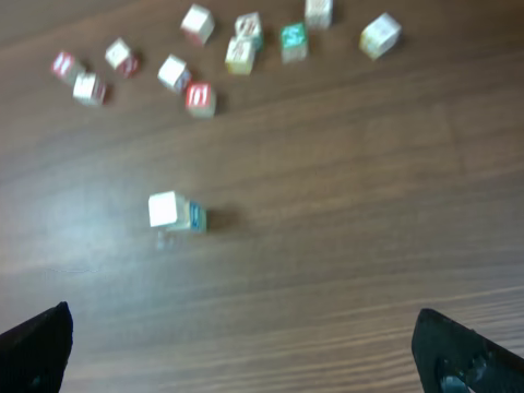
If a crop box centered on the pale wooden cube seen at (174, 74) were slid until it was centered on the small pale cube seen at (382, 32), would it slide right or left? right
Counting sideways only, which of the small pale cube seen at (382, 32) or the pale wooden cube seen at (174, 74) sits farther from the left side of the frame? the small pale cube
